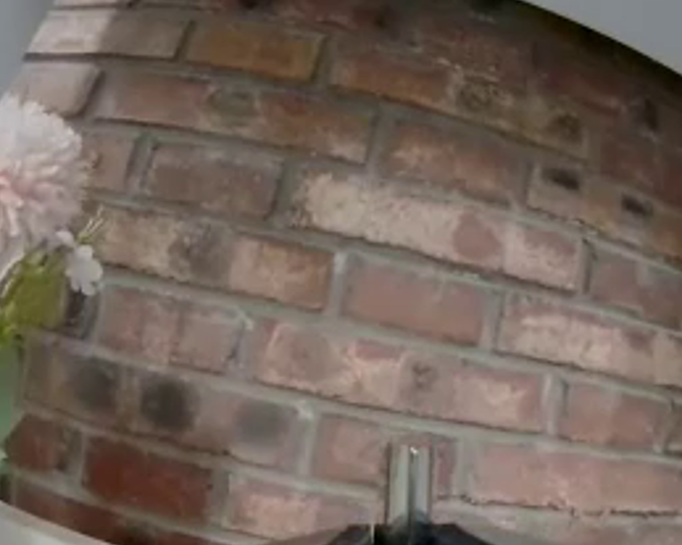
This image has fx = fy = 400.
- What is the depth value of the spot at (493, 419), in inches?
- About 10.8 inches.
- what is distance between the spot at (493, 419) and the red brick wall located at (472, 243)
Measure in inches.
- About 5.4 inches.
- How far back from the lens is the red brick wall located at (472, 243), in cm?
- About 29.4 centimetres.
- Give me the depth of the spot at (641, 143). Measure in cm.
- About 31.1 centimetres.
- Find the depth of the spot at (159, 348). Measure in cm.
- About 28.3 centimetres.
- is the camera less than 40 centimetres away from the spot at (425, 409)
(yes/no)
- Yes.
